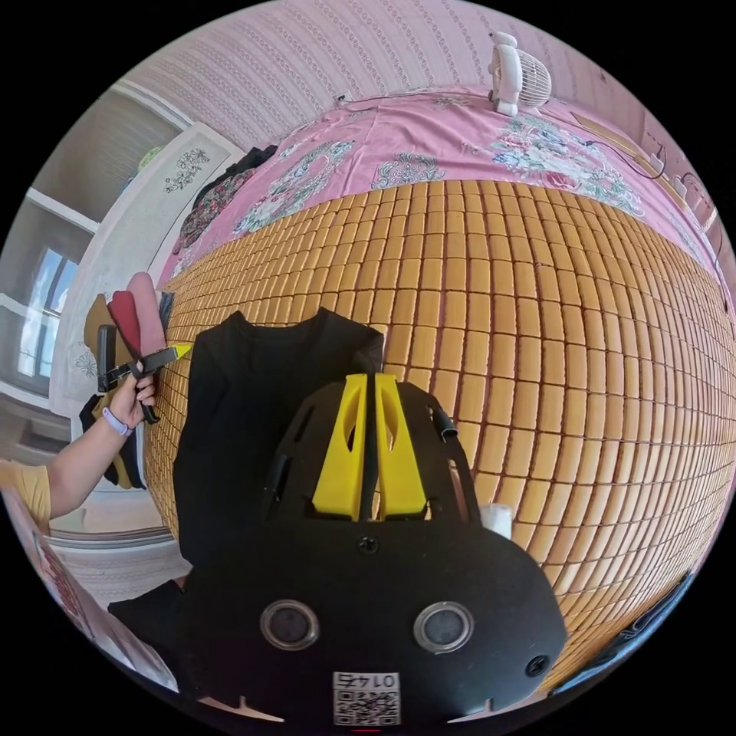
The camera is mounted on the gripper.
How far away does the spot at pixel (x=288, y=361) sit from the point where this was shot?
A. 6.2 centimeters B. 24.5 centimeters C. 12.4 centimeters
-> B.
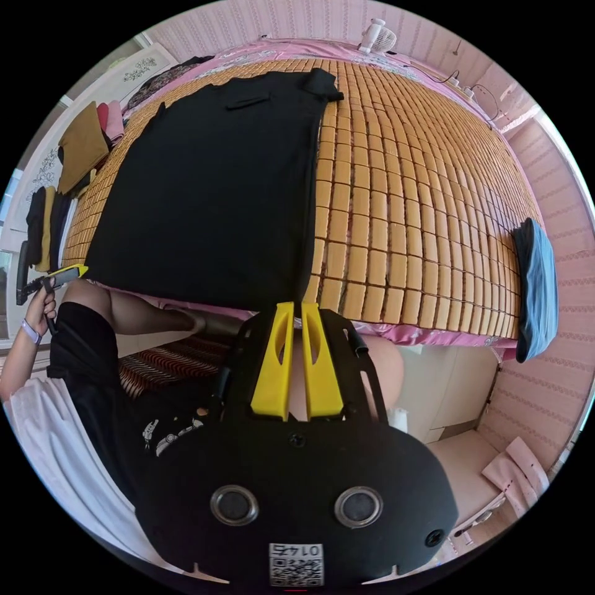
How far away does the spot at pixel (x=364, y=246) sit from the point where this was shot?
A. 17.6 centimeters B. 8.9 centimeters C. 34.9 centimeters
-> A.
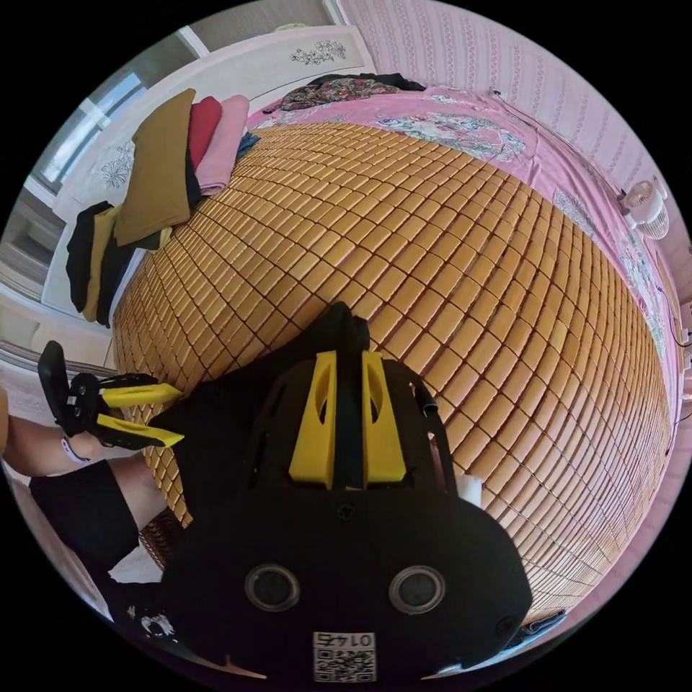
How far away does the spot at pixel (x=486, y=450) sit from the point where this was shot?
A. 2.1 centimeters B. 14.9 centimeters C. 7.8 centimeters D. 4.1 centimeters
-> B.
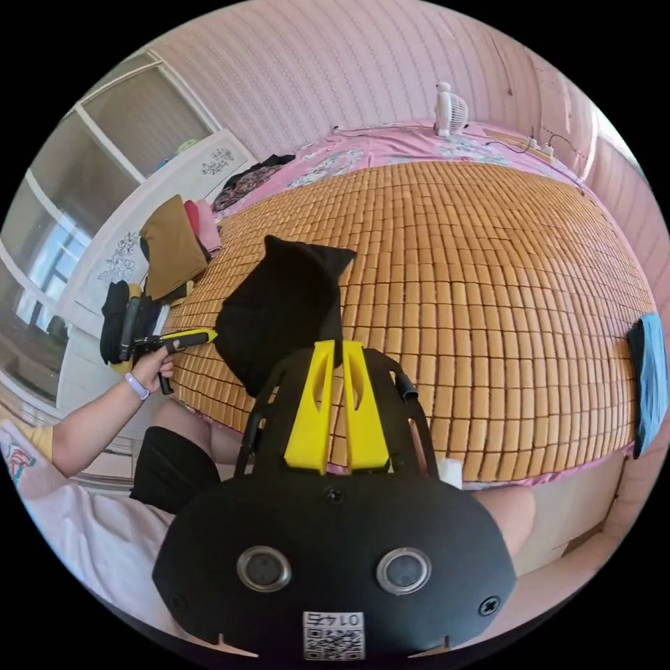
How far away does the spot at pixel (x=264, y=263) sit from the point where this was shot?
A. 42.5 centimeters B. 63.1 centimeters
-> A.
